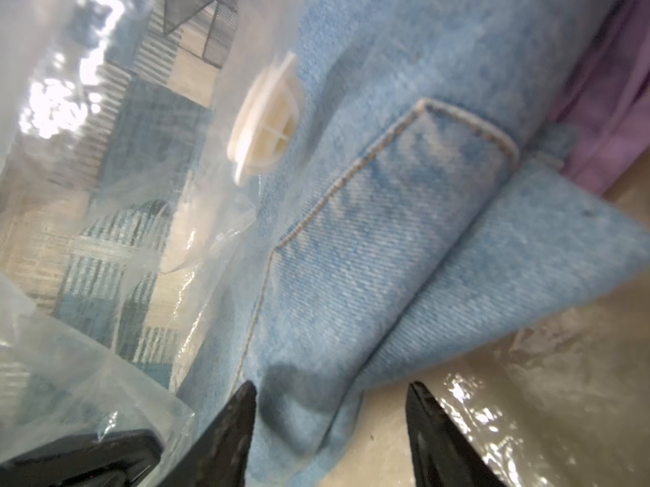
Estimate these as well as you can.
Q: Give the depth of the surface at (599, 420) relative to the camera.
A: I'd estimate 3.2 in.
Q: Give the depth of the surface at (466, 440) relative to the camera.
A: I'd estimate 2.7 in.
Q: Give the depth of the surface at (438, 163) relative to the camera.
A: I'd estimate 2.4 in.
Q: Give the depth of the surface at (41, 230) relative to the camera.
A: I'd estimate 20.4 in.
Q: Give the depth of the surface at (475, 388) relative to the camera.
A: I'd estimate 4.4 in.
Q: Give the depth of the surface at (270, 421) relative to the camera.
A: I'd estimate 4.4 in.
